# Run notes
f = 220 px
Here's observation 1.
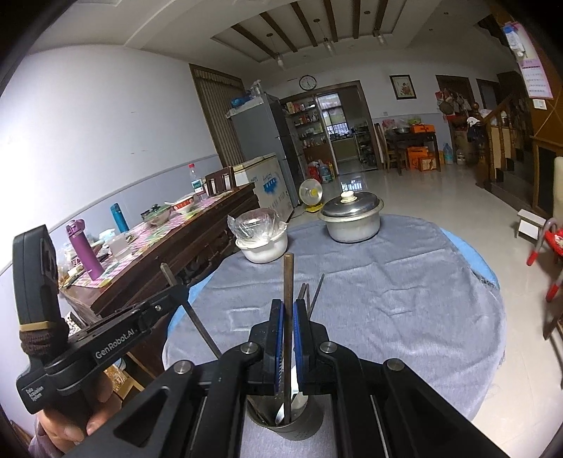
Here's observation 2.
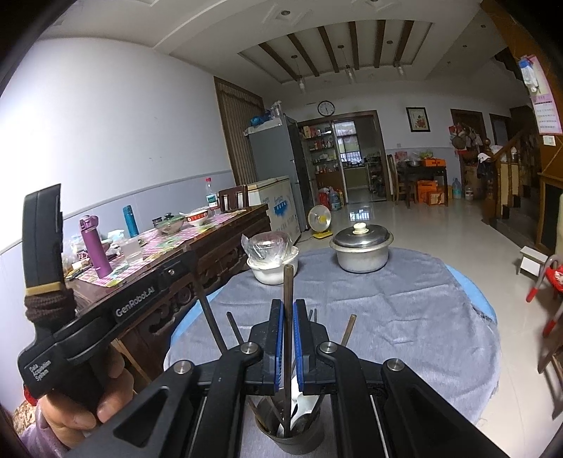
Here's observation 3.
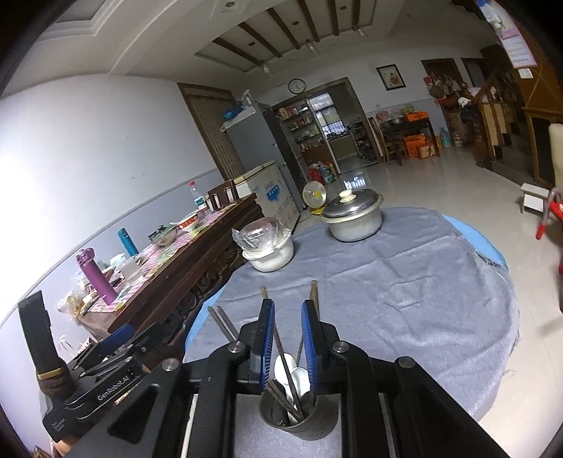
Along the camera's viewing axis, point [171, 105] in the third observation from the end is six feet out.
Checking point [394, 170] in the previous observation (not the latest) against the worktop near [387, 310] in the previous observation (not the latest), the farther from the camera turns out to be point [394, 170] in the previous observation (not the latest).
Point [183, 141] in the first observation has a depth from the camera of six feet.
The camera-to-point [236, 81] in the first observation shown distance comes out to ten feet.
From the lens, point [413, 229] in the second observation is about eight feet away.
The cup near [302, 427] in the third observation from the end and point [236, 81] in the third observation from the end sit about fifteen feet from each other.
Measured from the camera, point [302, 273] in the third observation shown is two feet away.
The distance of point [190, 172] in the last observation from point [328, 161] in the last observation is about eleven feet.
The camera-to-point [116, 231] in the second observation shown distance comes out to four feet.
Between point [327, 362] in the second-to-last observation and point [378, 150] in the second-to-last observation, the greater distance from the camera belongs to point [378, 150] in the second-to-last observation.
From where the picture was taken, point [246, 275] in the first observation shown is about two feet away.
